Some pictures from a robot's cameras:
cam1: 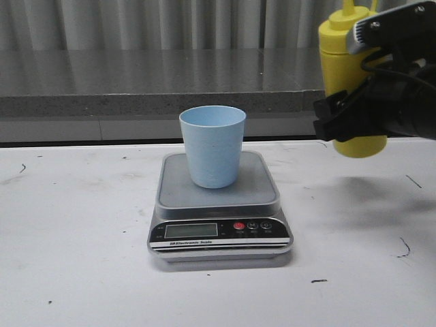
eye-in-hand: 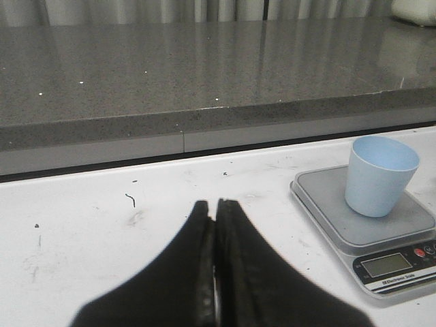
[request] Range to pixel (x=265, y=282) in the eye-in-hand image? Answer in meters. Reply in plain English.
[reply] The z-distance from the camera to pixel (x=265, y=282) in the eye-in-hand image is 0.069 m.
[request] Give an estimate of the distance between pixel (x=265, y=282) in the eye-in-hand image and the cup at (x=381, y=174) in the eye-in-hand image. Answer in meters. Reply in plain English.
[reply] Taking depth into account, pixel (x=265, y=282) in the eye-in-hand image and the cup at (x=381, y=174) in the eye-in-hand image are 0.348 m apart.
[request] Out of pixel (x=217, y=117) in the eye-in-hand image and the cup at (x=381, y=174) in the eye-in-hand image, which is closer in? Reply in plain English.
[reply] Comparing how far pixel (x=217, y=117) in the eye-in-hand image and the cup at (x=381, y=174) in the eye-in-hand image are from the camera, the nearer is the cup at (x=381, y=174) in the eye-in-hand image.
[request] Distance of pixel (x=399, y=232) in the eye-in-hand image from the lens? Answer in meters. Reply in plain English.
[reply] Measured from the camera, pixel (x=399, y=232) in the eye-in-hand image is 0.403 m away.
